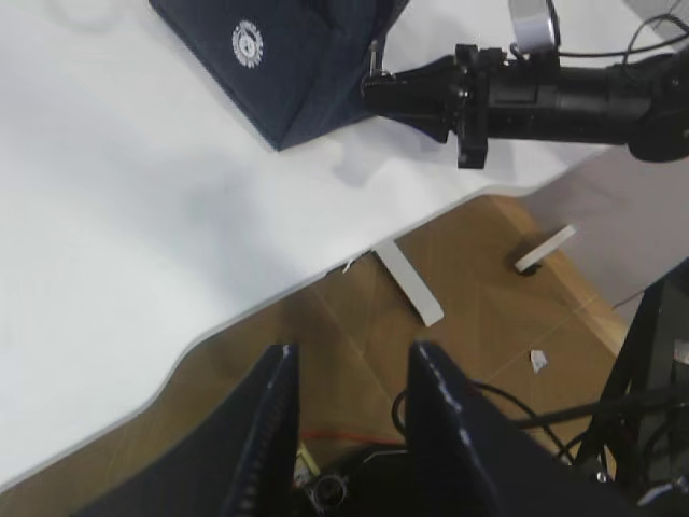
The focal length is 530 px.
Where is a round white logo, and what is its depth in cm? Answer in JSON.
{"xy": [248, 40], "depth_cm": 42.9}
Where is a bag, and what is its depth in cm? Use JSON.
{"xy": [291, 59], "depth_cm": 41.1}
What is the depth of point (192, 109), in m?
0.47
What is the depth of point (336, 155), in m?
0.49
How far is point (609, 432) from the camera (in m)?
0.51
